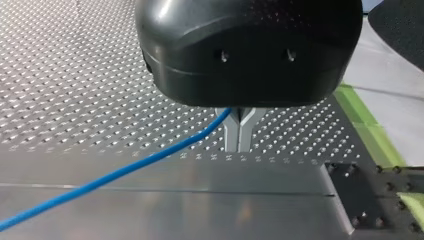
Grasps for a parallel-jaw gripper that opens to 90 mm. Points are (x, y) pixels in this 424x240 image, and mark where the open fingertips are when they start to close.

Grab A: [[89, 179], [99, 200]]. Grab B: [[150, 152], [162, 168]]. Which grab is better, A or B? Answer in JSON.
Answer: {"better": "B", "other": "off_balance"}

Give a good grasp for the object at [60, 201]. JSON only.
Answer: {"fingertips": [[124, 162], [136, 181]]}

